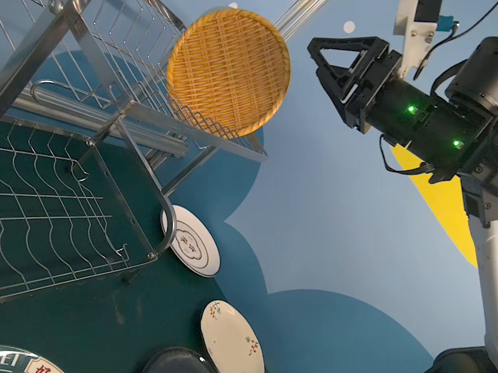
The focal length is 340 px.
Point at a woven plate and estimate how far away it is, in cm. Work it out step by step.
Location: (228, 73)
Edge pixels: (180, 38), (284, 94)
Span in pixels = sqrt((284 - 180)**2 + (94 - 38)**2) = 118 px
True span ~ 16.9 cm
Depth = focal length * true span / span in pixels = 340 * 16.9 / 118 = 48.7 cm
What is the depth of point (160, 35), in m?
0.638
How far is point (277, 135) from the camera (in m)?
0.866
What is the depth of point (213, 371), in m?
0.628
